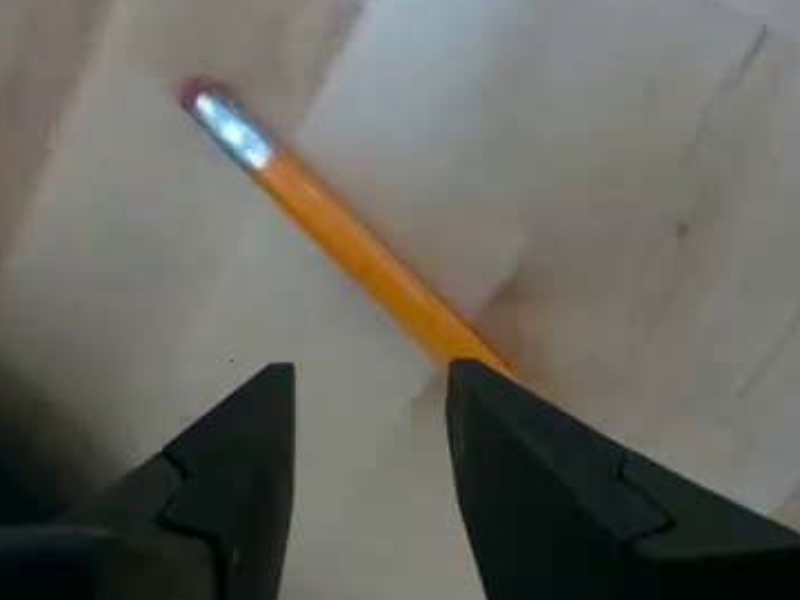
If the end effector should aim straight at the silver ferrule near (x=232, y=130), what in-plane move is needed? Roughly is fine. Tell me briefly.
Approximately 2 cm to the left and 3 cm up.

how far till the fingertips are even with the silver ferrule near (x=232, y=130)
Roughly is fine. Tell me briefly.
About 4 cm along the axis.

